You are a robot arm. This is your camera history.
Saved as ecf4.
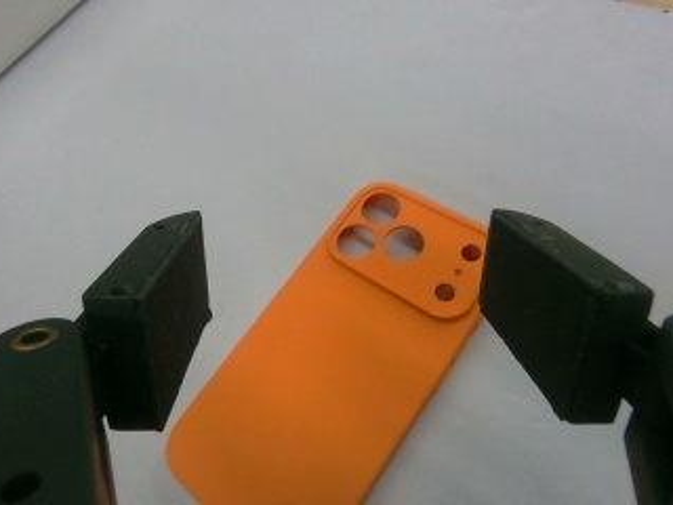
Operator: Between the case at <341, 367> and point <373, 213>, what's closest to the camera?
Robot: The case at <341, 367>.
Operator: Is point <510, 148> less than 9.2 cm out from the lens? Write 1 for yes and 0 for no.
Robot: 0
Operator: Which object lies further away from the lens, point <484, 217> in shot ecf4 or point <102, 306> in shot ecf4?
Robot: Point <484, 217> in shot ecf4.
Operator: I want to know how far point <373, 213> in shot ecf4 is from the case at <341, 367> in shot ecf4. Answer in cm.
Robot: About 7.2 cm.
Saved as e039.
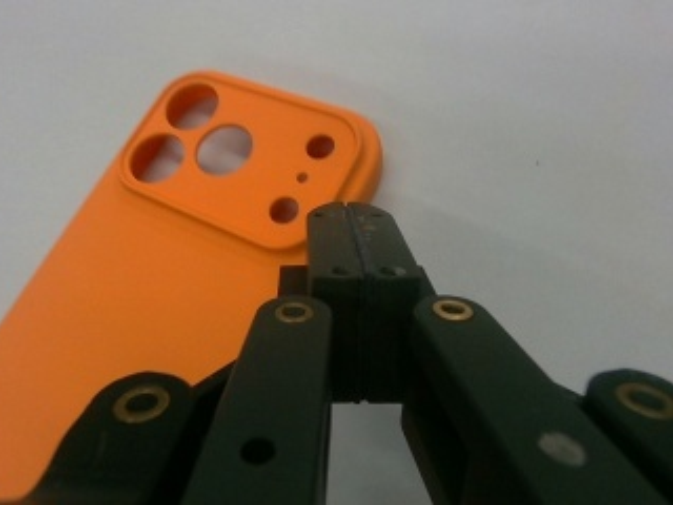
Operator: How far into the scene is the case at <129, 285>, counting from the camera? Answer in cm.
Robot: About 11.8 cm.
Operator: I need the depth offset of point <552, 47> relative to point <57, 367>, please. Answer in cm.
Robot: About 2.9 cm.
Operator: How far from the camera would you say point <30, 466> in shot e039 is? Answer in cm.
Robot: About 10.2 cm.
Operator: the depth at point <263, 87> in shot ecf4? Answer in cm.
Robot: About 27.5 cm.
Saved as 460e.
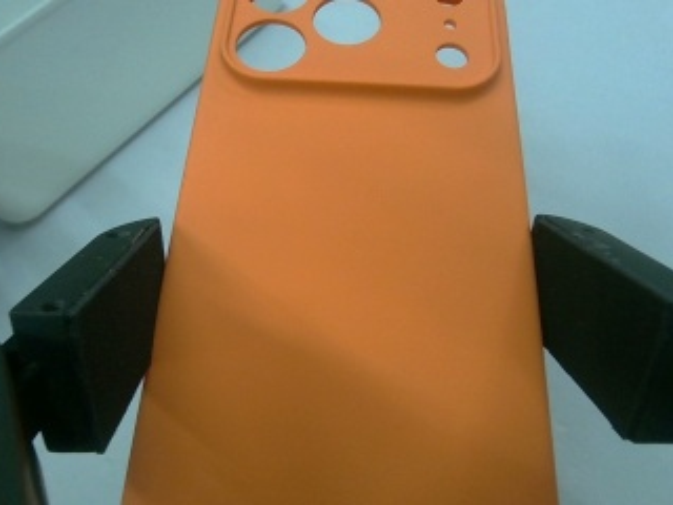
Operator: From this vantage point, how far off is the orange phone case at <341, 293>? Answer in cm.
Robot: About 8.7 cm.
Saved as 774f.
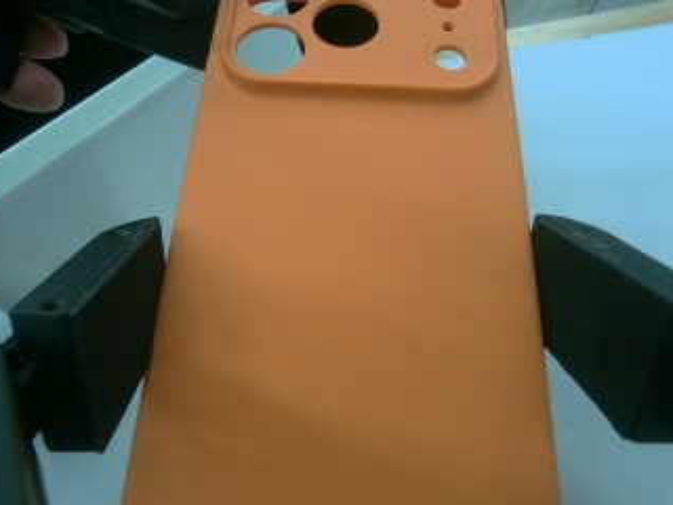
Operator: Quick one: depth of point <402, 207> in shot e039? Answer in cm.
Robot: About 12.7 cm.
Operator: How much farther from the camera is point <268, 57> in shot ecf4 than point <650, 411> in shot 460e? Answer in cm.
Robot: 21.7 cm.
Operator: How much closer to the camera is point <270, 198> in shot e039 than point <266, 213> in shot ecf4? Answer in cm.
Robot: 10.7 cm.
